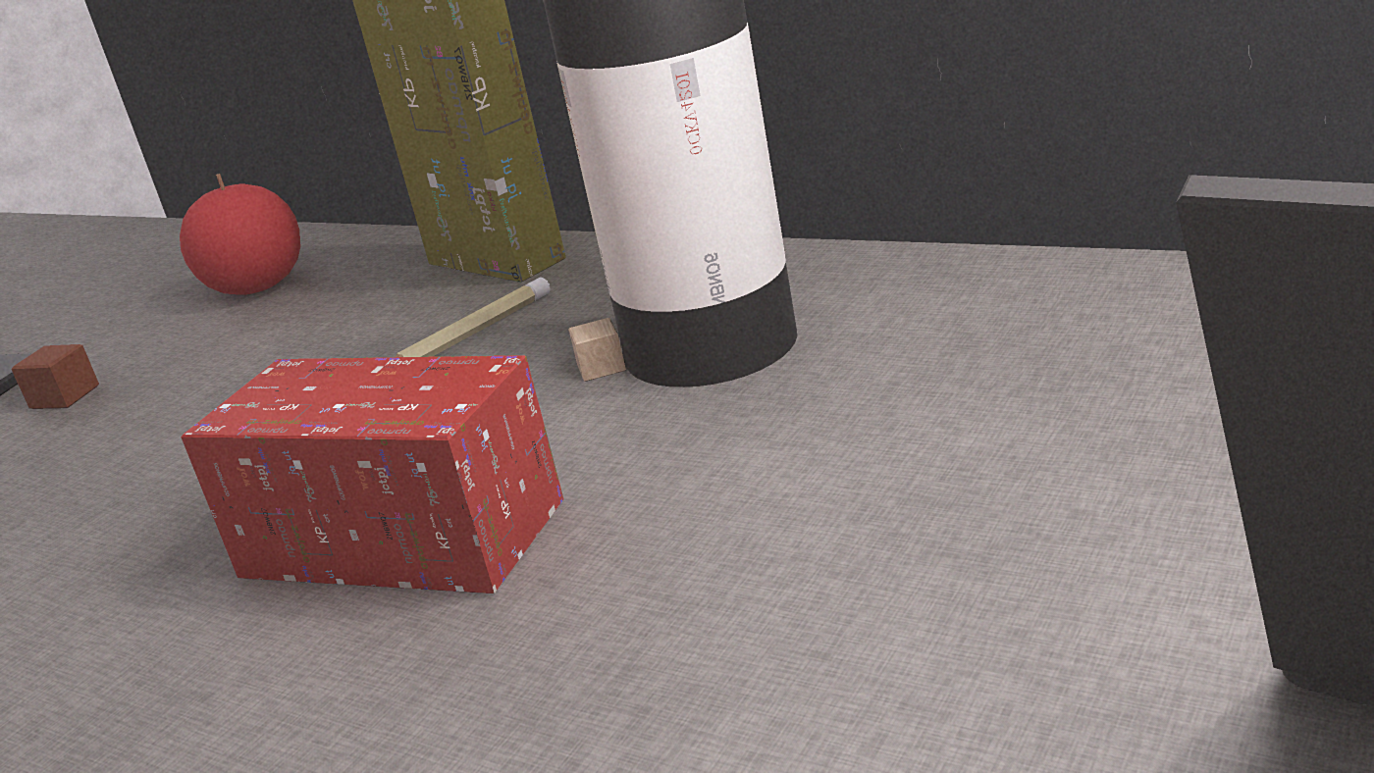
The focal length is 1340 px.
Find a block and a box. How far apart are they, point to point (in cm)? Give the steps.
Block: pixel (597, 349), depth: about 65.6 cm
Box: pixel (379, 471), depth: about 49.7 cm
Gap in the image plane: about 8.6 cm
Depth gap = 65.6 - 49.7 = 15.9 cm
Total distance = sqrt(gap in the image plane^2 + depth gap^2) = sqrt(8.6^2 + 15.9^2) = 18.1 cm
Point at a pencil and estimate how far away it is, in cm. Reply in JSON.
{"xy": [478, 320], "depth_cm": 74.1}
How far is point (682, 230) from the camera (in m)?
0.60
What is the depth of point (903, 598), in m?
0.46
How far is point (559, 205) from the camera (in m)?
1.12
